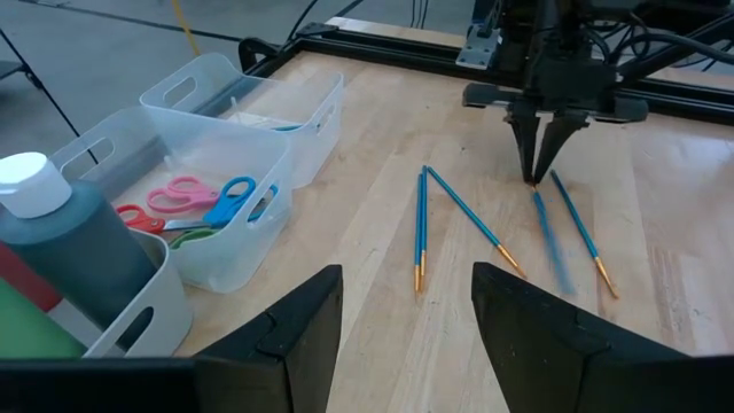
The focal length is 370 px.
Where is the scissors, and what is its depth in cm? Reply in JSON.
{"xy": [192, 195], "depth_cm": 38.7}
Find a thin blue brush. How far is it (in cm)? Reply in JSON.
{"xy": [552, 242], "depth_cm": 36.4}
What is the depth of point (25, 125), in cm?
202.6
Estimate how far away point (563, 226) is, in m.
0.379
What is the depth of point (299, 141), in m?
0.368
